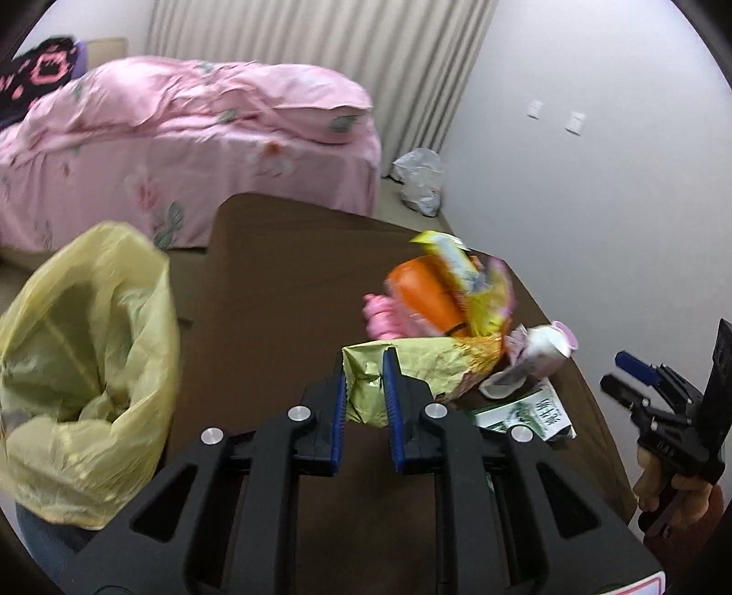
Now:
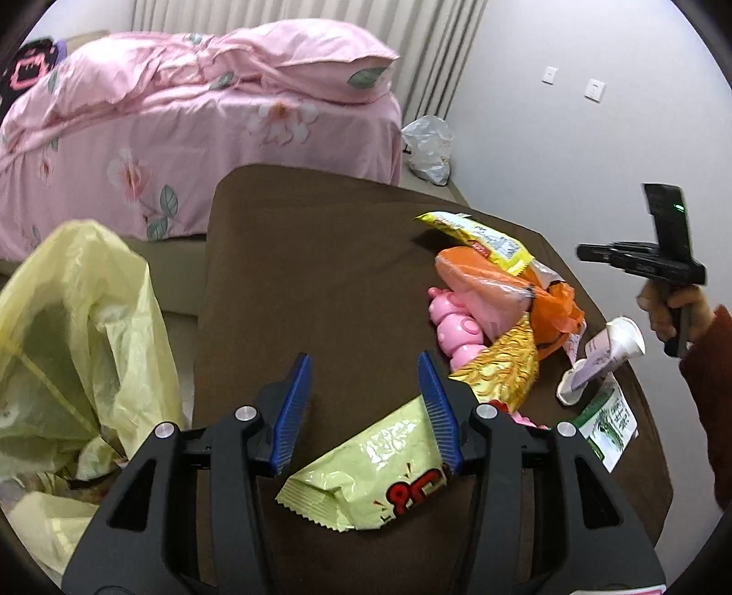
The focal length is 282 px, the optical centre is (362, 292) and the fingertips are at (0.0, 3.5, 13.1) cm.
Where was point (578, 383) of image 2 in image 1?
[507, 380]
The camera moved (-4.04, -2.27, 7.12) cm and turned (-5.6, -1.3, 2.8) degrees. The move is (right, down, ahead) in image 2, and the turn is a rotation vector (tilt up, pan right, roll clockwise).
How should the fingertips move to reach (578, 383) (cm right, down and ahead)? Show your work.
Same point in image 1: (507, 380)
Lens distortion: too large to triangulate
Depth ~ 17.6 cm
Right of the camera ~ 18.3 cm
Down from the camera ~ 7.7 cm
From the fingertips = (right, down, depth) - fingertips = (18.3, 7.7, 17.6) - (0.0, 3.5, 13.1) = (18.3, 4.2, 4.5) cm
If I closed now, would that point be between the fingertips? no
